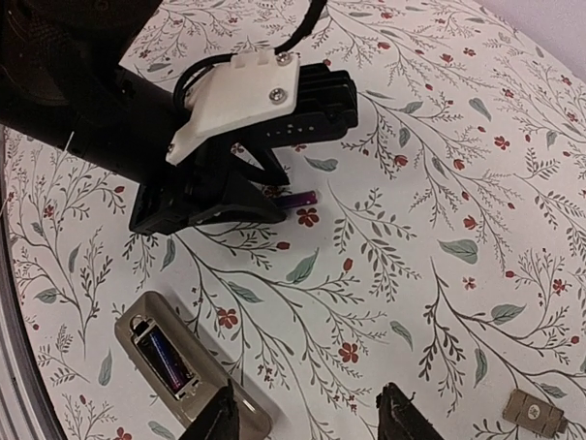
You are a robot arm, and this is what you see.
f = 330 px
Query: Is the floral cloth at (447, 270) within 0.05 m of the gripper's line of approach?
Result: no
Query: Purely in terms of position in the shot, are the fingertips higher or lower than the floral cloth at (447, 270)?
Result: The fingertips are lower in the shot.
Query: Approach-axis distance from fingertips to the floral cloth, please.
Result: Around 0.130 m forward.
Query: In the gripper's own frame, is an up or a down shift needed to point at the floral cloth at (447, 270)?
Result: Move the gripper down.
